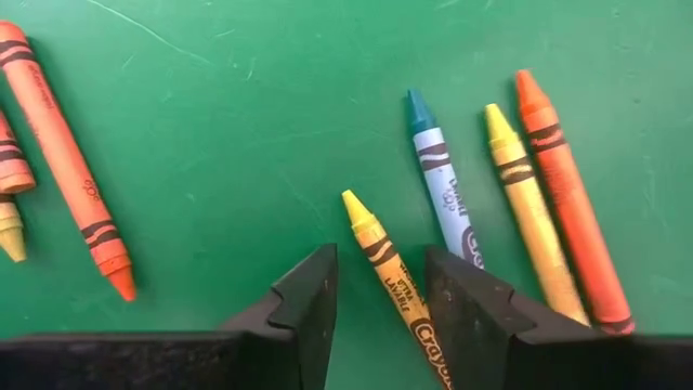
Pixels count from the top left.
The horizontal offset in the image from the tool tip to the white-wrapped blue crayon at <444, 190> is 1.8cm right.
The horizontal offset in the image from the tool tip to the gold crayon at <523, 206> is 4.1cm right.
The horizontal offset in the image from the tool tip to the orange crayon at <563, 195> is 5.4cm right.
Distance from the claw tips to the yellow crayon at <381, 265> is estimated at 0.6cm.
